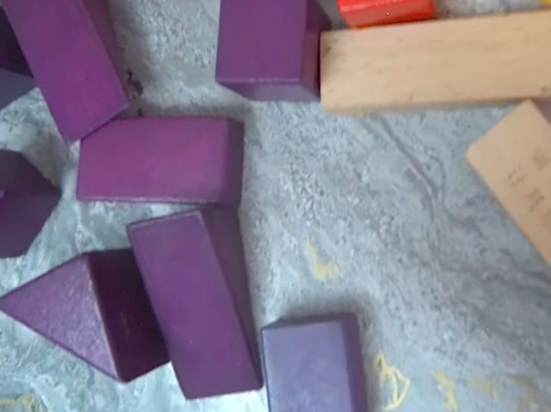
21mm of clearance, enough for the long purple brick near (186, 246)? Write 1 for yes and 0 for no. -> 0
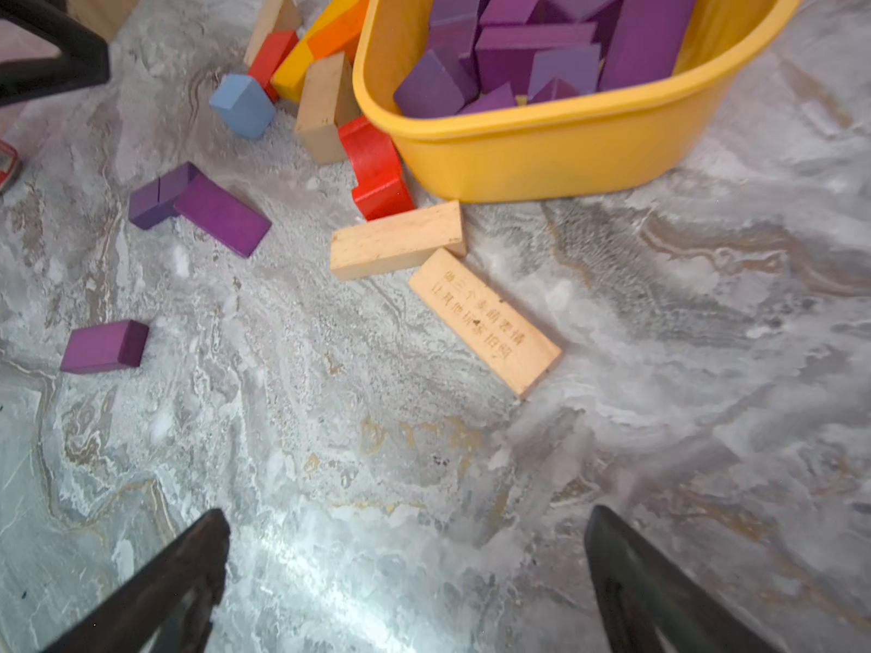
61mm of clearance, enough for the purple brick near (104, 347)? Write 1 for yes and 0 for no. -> 1
